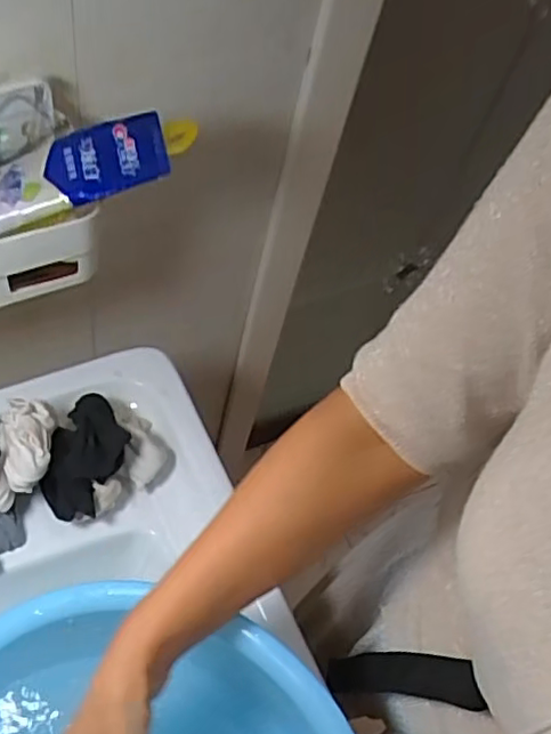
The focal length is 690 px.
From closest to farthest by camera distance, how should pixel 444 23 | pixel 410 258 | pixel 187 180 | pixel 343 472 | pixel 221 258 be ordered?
pixel 343 472 < pixel 187 180 < pixel 221 258 < pixel 444 23 < pixel 410 258

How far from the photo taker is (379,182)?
3.587 ft

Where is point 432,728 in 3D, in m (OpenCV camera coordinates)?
(0.113, 0.253, 0.453)

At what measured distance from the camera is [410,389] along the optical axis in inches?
14.45

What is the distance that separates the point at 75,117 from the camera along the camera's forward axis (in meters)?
0.589

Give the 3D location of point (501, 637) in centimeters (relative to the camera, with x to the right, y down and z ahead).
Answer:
(9.7, 11.7, 29.1)

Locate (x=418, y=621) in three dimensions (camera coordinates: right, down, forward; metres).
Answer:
(0.102, 0.181, 0.476)

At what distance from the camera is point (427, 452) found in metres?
0.391

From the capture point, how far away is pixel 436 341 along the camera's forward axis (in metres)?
0.347

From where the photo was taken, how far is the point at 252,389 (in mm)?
1072

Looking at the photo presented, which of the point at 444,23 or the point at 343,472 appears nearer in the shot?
the point at 343,472

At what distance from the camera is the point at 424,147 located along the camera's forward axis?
3.604 feet

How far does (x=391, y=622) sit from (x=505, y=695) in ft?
0.698

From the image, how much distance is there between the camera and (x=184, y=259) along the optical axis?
78.4cm

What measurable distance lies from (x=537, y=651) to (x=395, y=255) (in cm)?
99.0

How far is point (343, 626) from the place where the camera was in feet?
2.111

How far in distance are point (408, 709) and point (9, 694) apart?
12.33 inches

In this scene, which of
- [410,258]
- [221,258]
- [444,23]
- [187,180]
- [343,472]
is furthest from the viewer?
[410,258]

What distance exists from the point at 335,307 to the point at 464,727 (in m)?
0.883

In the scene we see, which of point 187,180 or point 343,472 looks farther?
point 187,180

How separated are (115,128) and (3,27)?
120 mm

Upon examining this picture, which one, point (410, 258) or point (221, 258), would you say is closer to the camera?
point (221, 258)

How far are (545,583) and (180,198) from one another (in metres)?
0.514
